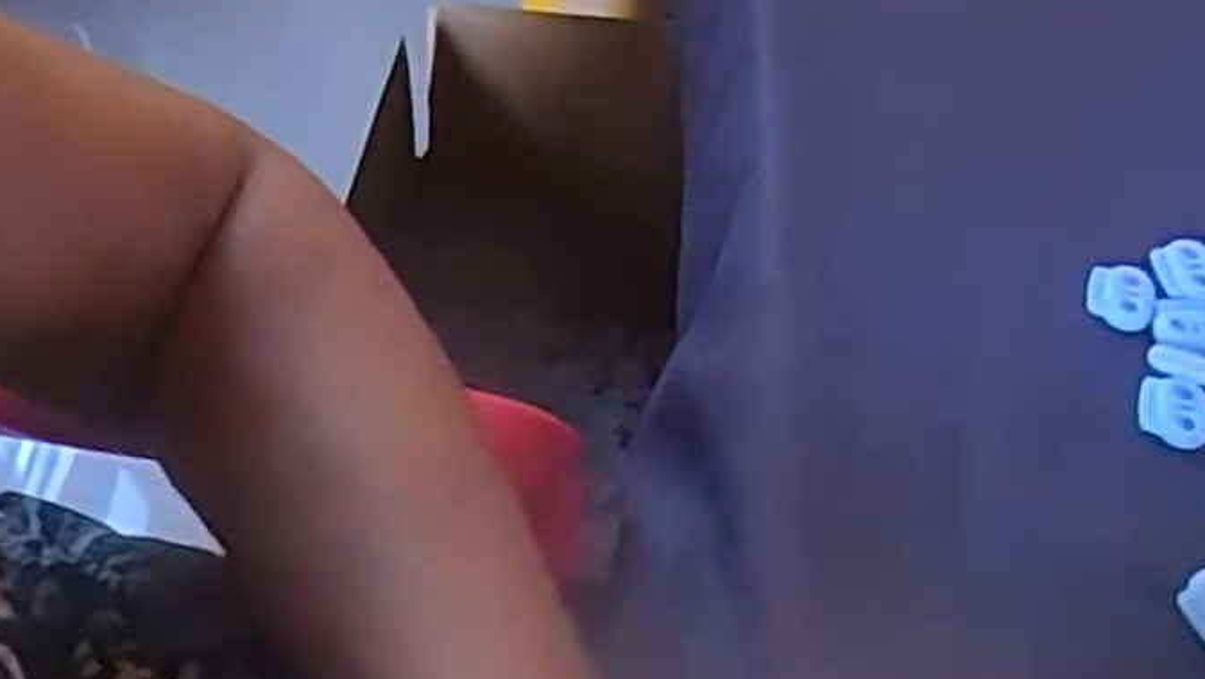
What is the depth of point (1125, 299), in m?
0.36
